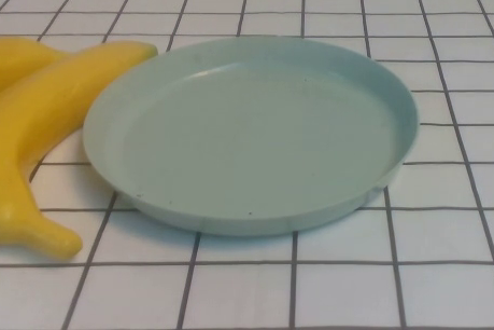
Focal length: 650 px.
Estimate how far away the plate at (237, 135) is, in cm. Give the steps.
Real size ~ 18.5 cm
Edge pixels: (83, 136), (414, 136)
Size in the image = 414 - 83 = 331 px
Depth = focal length * real size / size in the image = 650 * 18.5 / 331 = 36.3 cm
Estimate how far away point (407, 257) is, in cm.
31.8
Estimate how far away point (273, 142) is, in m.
0.39
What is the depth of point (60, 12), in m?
0.53
